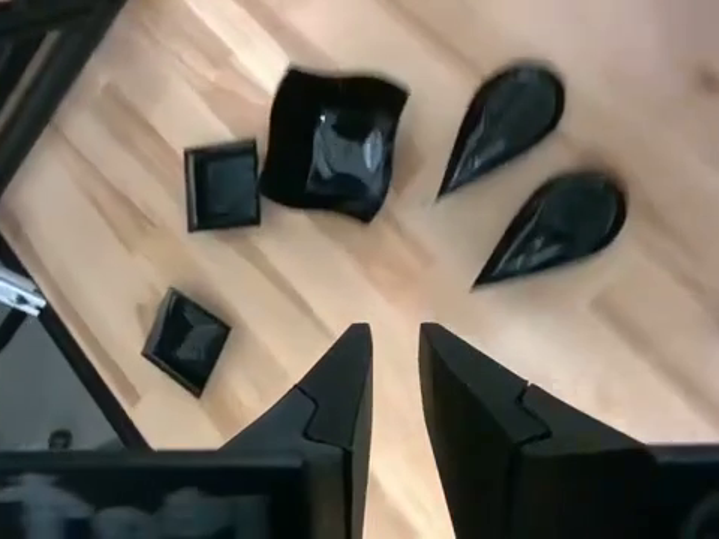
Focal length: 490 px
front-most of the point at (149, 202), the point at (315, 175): point at (315, 175)
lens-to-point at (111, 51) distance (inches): 16
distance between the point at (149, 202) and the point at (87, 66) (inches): 5
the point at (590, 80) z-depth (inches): 11
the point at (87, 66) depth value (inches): 16
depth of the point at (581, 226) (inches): 11
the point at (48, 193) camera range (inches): 17
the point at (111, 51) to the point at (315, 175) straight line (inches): 9
